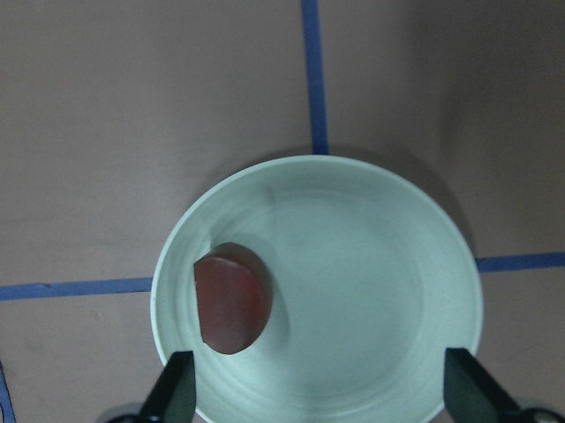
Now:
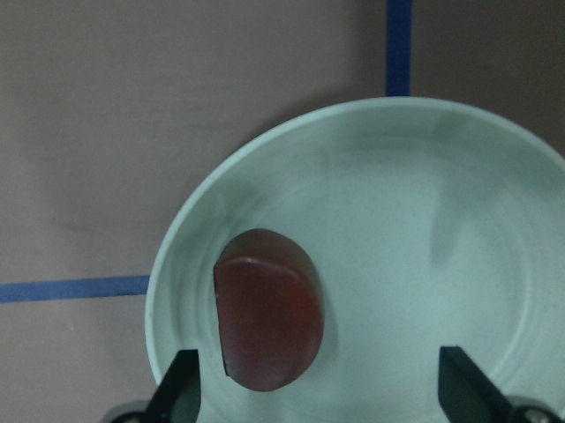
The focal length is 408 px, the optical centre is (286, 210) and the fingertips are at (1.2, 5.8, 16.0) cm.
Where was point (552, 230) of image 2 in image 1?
[435, 244]
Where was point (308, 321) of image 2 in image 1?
[257, 301]
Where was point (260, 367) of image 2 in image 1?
[224, 334]
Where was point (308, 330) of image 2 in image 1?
[257, 310]
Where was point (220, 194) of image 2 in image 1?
[201, 218]
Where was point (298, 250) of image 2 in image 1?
[256, 257]
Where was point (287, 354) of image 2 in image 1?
[241, 325]
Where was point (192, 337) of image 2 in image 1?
[184, 322]
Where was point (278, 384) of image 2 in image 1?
[238, 349]
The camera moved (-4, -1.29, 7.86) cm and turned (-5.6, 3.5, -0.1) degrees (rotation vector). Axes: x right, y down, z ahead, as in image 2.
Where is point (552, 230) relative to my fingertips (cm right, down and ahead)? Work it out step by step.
In image 1: (435, 244)
Lens distortion: small
Corrected for the turn = (435, 244) rotated by (5.6, -3.5, 0.1) degrees = (407, 204)
Parallax in x = 407 − 552 = -145 px
Pixels from centre = 407 − 286 = 121 px
Depth = (focal length × move right − pixels from centre × move ahead) ÷ parallax = (408 × (-4) − 121 × 7.86) ÷ (-145) = (-1632 − 951.06) ÷ (-145) = -2583.06 ÷ (-145) = 17.8 cm
Right of the camera = (x − centre x) × depth ÷ focal length = (552 − 286) × 17.8 ÷ 408 = 11.6 cm
Down from the camera = (y − centre y) × depth ÷ focal length = (230 − 210) × 17.8 ÷ 408 = 0.9 cm
From the fingertips = (right, down, depth) − fingertips = (11.6, 0.9, 17.8) − (1.2, 5.8, 16.0) = (10.4, -4.9, 1.8) cm
Between the fingers? no
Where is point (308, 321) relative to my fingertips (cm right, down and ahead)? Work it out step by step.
In image 1: (257, 301)
Lens distortion: small
Corrected for the turn = (257, 301) rotated by (5.6, -3.5, 0.1) degrees = (232, 260)
Parallax in x = 232 − 308 = -76 px
Pixels from centre = 232 − 286 = -54 px
Depth = (focal length × move right − pixels from centre × move ahead) ÷ parallax = (408 × (-4) − (-54) × 7.86) ÷ (-76) = (-1632 − (-424.44)) ÷ (-76) = -1207.56 ÷ (-76) = 15.9 cm
Right of the camera = (x − centre x) × depth ÷ focal length = (308 − 286) × 15.9 ÷ 408 = 0.9 cm
Down from the camera = (y − centre y) × depth ÷ focal length = (321 − 210) × 15.9 ÷ 408 = 4.3 cm
From the fingertips = (right, down, depth) − fingertips = (0.9, 4.3, 15.9) − (1.2, 5.8, 16.0) = (-0.3, -1.5, -0.1) cm
Between the fingers? maybe
